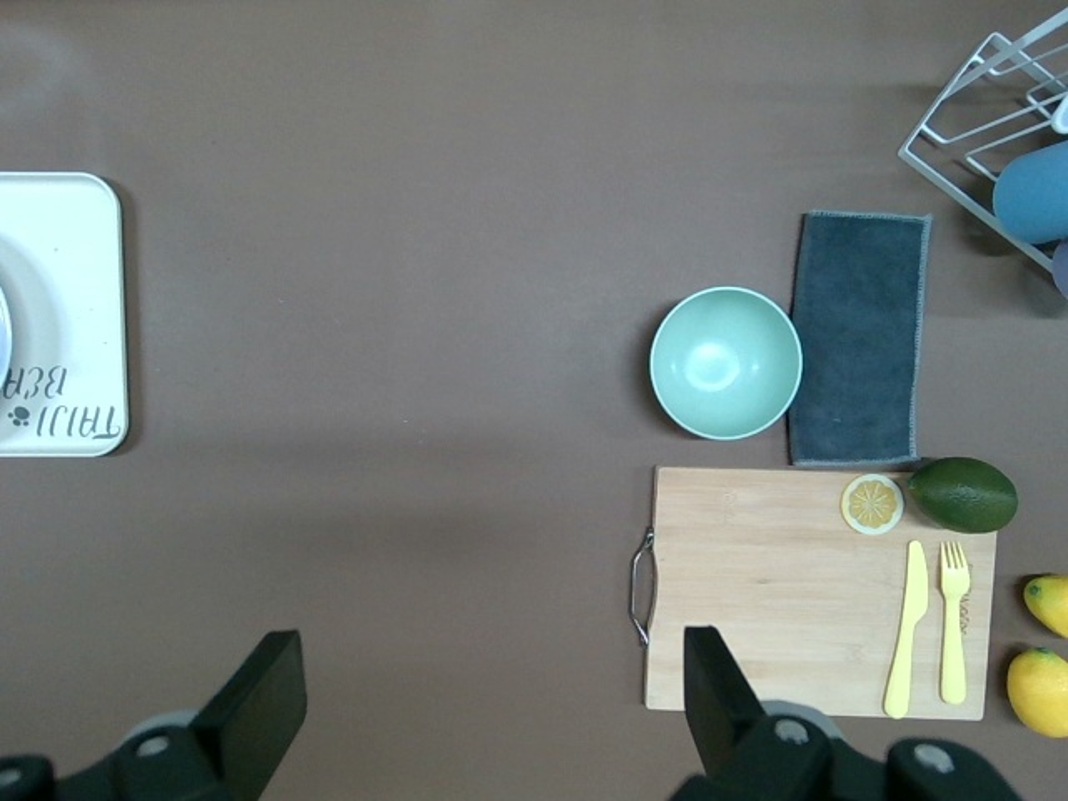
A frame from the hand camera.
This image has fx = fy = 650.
Quick check: how far is the slice seen at [873, 501] from the cutting board seen at [761, 563]? Measure in m. Use a full sentence.

Taking depth into account, the slice seen at [873, 501] and the cutting board seen at [761, 563] are 0.120 m apart.

Planning a pinch grasp on the slice seen at [873, 501]: how wide is it? Measure in m. Use a full sentence.

Side to side, the width of the slice seen at [873, 501] is about 0.060 m.

How far does the cutting board lie from the point of view of this shot? Measure in m. Tell me briefly.

The camera depth at the cutting board is 0.610 m.

